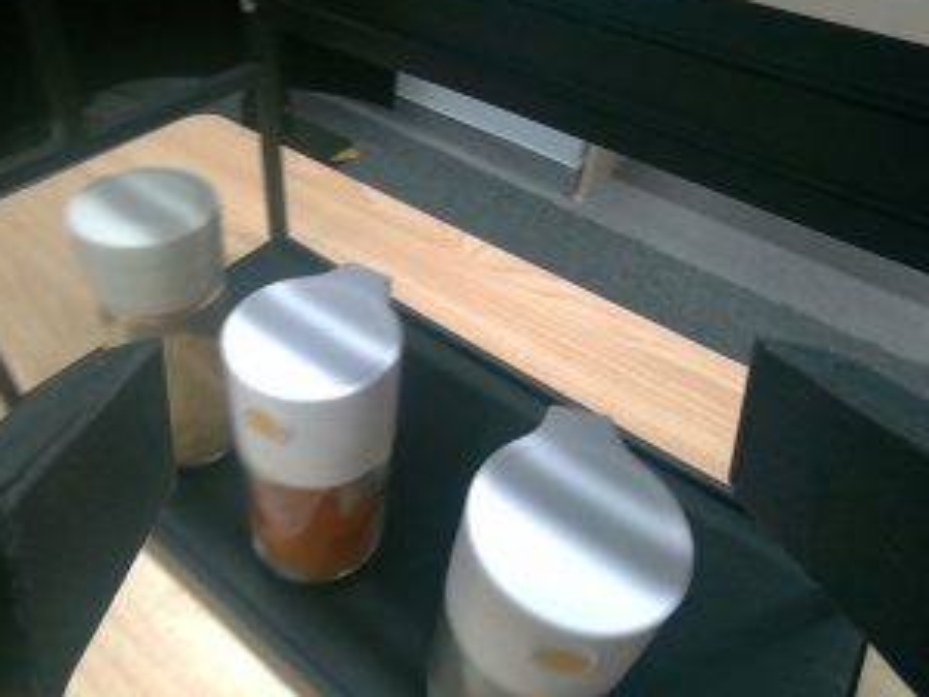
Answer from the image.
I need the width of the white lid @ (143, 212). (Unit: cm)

5.3 cm

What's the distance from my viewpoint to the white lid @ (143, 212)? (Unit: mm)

260 mm

